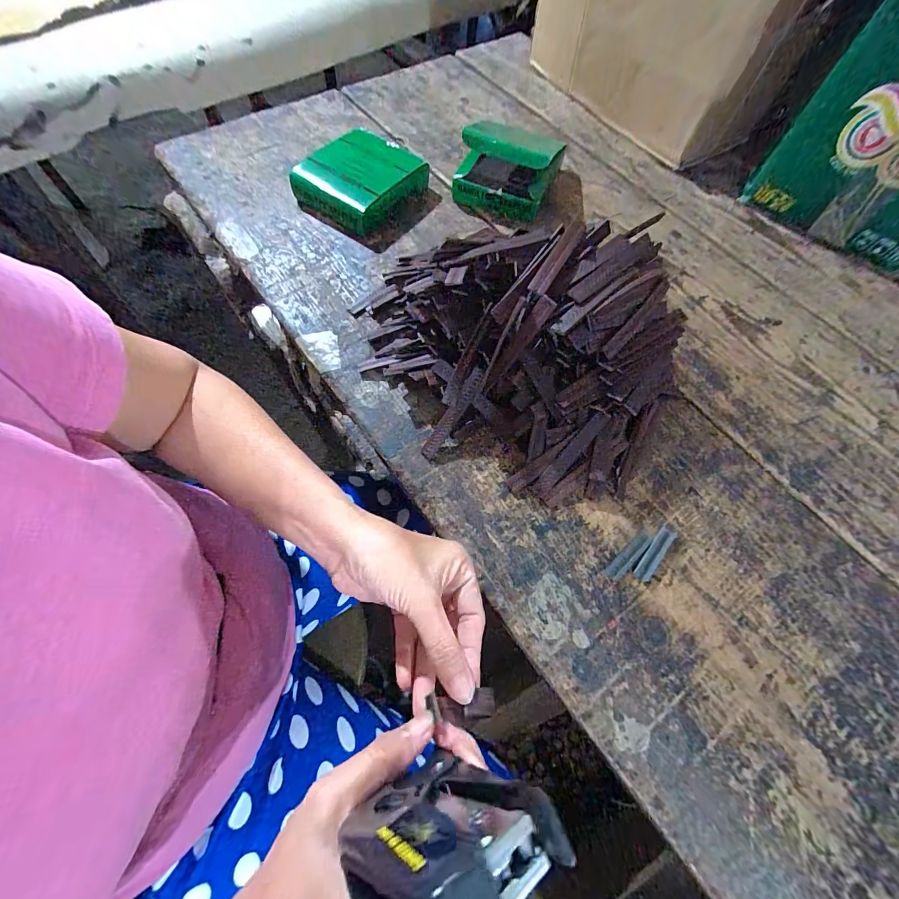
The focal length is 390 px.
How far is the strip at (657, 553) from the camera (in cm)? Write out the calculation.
Endpoints: (671, 527), (638, 580)
Actual size ≈ 5.2 cm
Size in pixels = sqrt((671 - 638)^2 + (580 - 527)^2) = 62 px
Depth = focal length * actual size / size in pixels = 390 * 5.2 / 62 = 32.7 cm
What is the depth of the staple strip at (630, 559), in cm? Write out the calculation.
Endpoints: (651, 534), (607, 578)
Actual size ≈ 5.2 cm
Size in pixels = sqrt((651 - 607)^2 + (578 - 534)^2) = 62 px
Depth = focal length * actual size / size in pixels = 390 * 5.2 / 62 = 32.7 cm
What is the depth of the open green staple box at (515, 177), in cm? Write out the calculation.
Endpoints: (461, 137), (561, 165)
Actual size ≈ 12.5 cm
Size in pixels = sqrt((561 - 461)^2 + (165 - 137)^2) = 104 px
Depth = focal length * actual size / size in pixels = 390 * 12.5 / 104 = 46.9 cm
